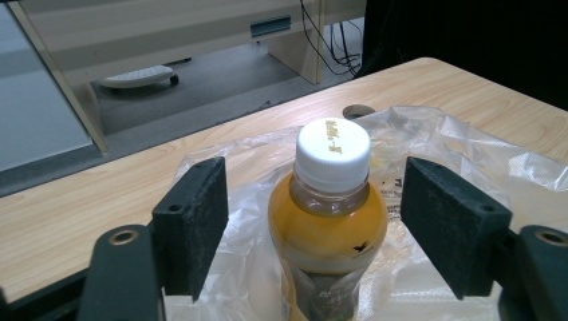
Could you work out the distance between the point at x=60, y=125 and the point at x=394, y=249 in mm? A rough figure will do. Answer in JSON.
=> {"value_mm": 1375}
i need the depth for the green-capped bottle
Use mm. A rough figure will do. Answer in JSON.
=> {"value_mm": null}
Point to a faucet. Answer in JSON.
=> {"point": null}
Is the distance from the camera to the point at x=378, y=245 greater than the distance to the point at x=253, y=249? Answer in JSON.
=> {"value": false}
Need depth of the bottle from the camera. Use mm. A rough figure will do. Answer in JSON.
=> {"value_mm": 122}
